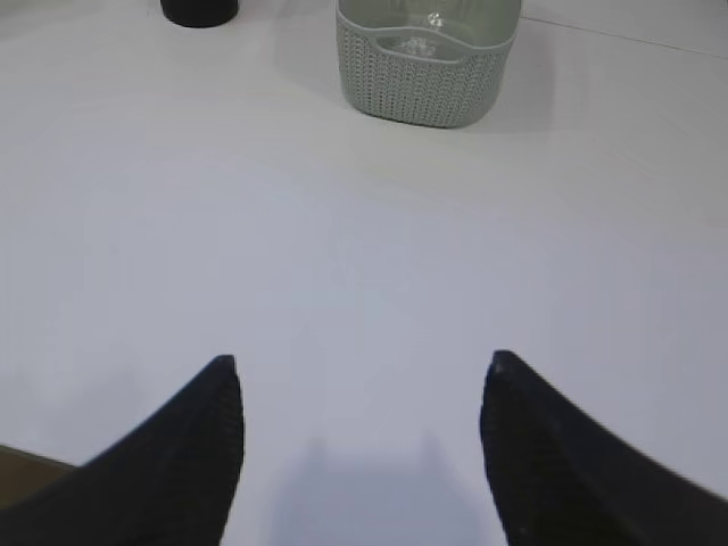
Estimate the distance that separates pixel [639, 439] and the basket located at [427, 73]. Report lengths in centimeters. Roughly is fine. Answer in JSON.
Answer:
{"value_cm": 30}
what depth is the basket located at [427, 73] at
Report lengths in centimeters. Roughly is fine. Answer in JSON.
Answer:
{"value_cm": 45}
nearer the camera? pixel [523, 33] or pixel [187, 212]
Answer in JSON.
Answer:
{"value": "pixel [187, 212]"}
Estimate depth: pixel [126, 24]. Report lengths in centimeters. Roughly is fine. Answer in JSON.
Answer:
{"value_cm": 57}
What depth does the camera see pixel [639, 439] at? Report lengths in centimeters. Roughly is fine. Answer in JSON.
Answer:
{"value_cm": 34}
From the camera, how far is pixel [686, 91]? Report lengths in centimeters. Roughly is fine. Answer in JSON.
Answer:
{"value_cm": 57}
